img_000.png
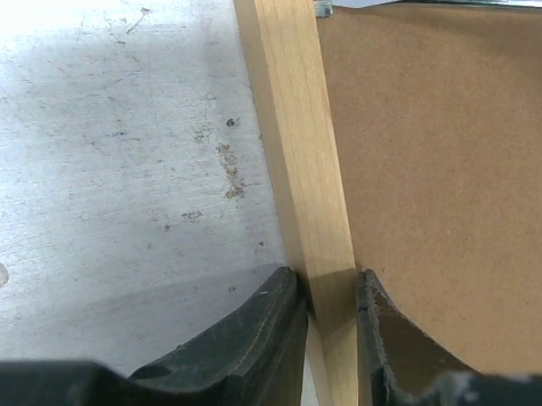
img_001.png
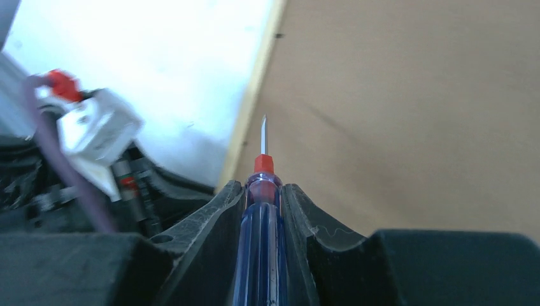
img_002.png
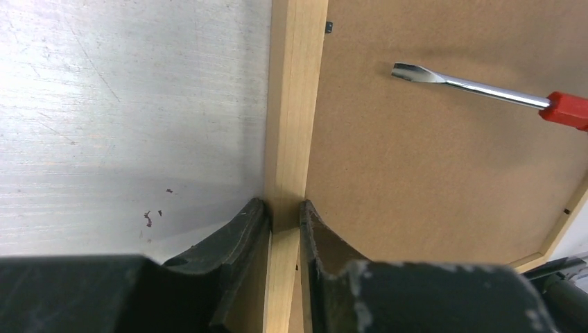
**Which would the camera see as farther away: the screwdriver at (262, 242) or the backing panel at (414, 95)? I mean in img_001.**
Between the backing panel at (414, 95) and the screwdriver at (262, 242), the one that lies farther from the camera is the backing panel.

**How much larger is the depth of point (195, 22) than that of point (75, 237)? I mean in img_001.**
Relative to point (75, 237), point (195, 22) is further back by 30.1cm.

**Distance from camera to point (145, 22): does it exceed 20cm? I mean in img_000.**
no

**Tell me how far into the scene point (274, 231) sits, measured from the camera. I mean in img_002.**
Point (274, 231) is at a depth of 14.4cm.

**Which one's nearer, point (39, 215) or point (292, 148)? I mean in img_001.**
Point (39, 215) and point (292, 148) differ in depth, and the closer of them is point (39, 215).

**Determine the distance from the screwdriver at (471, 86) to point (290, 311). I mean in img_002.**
The segment joining the screwdriver at (471, 86) and point (290, 311) has a length of 15.3cm.

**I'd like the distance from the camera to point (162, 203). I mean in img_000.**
The range from the camera to point (162, 203) is 13.5cm.

